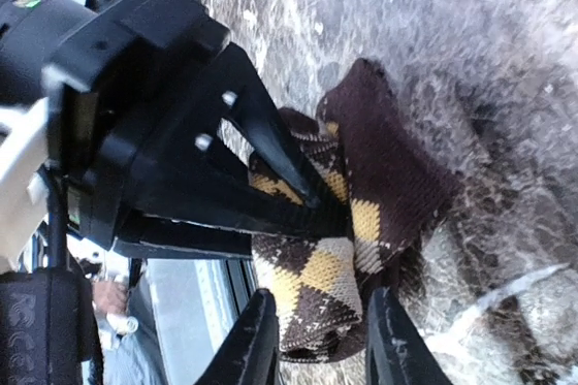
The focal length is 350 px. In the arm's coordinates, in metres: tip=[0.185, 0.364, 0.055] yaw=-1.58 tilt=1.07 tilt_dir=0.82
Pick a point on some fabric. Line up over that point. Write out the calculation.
Fabric: at (322, 282)
Spot straight below the gripper: (441, 274)
Error right in the image: about -0.024 m
Error up in the image: about -0.002 m
Image right, in the arm's axes = (cos(yaw), sin(yaw)) = (cos(-1.58), sin(-1.58)) = (-0.009, -1.000)
Image up, in the arm's axes = (-sin(yaw), cos(yaw)) = (1.000, -0.009)
Move = error right * image right + error up * image up = -0.024 * (-0.009, -1.000) + (-0.002) * (1.000, -0.009) = (-0.002, 0.024) m
Target = tip + move = (0.185, 0.364) + (-0.002, 0.024) = (0.183, 0.388) m
Distance to move = sqrt((-0.002)^2 + 0.024^2) = 0.024 m
Lined up before moving (within 0.02 m)? 0.024 >= 0.02, so no
